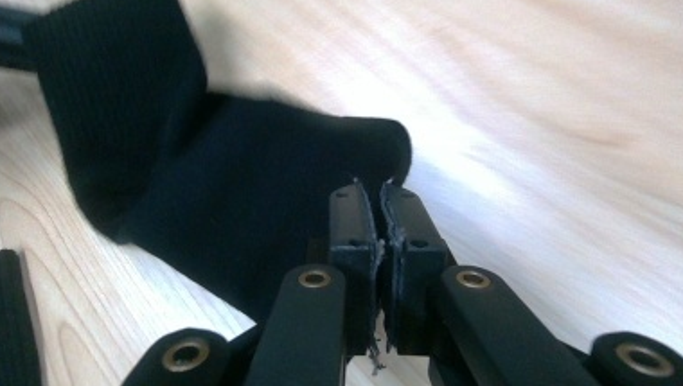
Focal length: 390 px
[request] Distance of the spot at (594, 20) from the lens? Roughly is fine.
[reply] 18 cm
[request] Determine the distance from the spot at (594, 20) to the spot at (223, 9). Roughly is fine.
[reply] 20 cm
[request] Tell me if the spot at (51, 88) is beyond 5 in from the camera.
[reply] Yes
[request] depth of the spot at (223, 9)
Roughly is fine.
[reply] 24 cm
